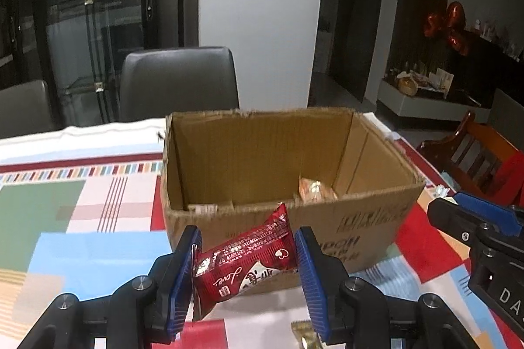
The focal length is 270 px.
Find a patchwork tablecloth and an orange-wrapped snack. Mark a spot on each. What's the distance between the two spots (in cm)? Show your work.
Patchwork tablecloth: pixel (59, 253), depth ≈ 28.7 cm
Orange-wrapped snack: pixel (314, 191), depth ≈ 33.5 cm
Difference in the image plane ≈ 35.4 cm
Depth difference = 33.5 - 28.7 = 4.8 cm
Straight-line distance = √(difference in the image plane² + depth difference²) = √(35.4² + 4.8²) = 35.7 cm
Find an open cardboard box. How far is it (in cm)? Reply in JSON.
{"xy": [365, 218], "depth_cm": 21.1}
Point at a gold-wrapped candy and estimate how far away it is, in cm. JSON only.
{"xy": [310, 347], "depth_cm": 21.5}
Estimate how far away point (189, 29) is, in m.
1.128
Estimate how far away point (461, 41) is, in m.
1.674
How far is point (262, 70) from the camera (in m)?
1.299
